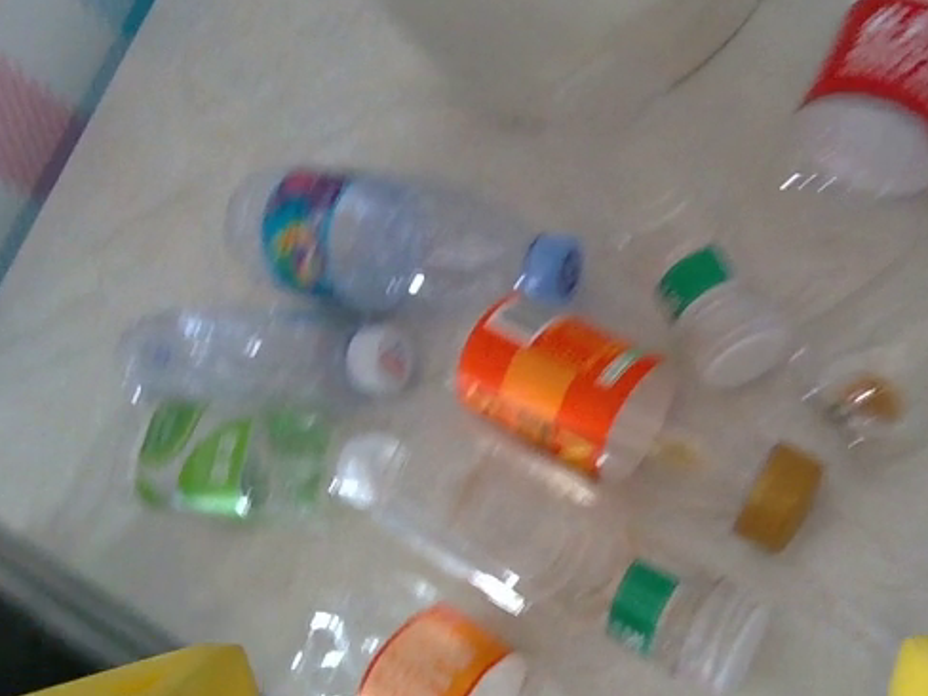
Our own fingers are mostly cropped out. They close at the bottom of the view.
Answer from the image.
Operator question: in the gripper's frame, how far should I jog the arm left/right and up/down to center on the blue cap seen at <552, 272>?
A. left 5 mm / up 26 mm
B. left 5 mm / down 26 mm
B.
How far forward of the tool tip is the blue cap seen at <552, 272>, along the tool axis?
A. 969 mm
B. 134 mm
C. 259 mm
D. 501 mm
C.
